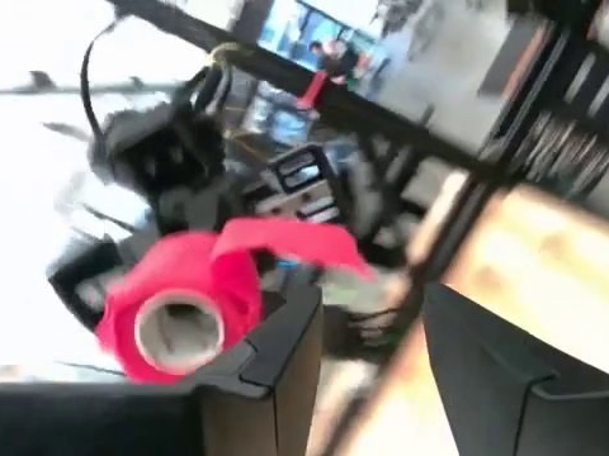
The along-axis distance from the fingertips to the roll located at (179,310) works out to 0.029 m.
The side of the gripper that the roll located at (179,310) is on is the left.
